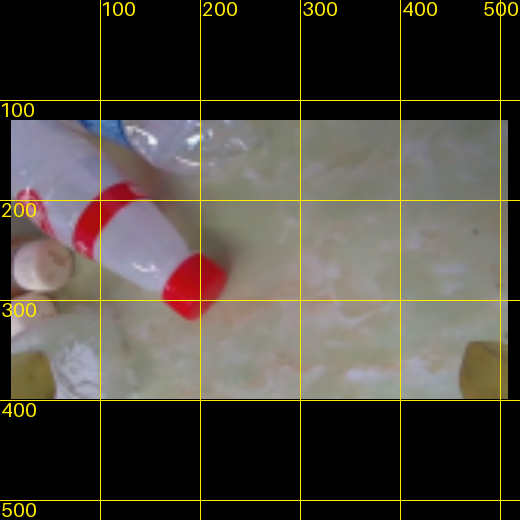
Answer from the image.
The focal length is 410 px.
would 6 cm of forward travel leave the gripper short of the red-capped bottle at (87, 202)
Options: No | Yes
Yes
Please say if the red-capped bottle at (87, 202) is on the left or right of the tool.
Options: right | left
left
